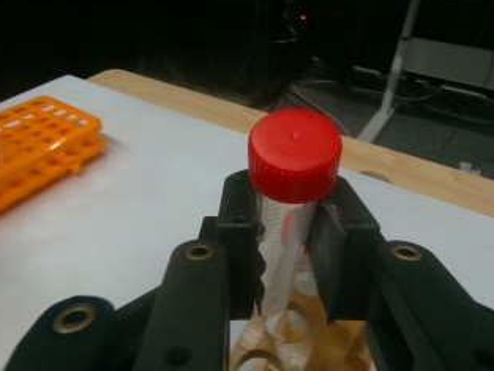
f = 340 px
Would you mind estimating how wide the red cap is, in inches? 0.8 inches
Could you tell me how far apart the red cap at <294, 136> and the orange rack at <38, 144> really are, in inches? 14.7 inches
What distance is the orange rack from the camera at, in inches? 14.4 inches
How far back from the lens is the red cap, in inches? 3.1 inches
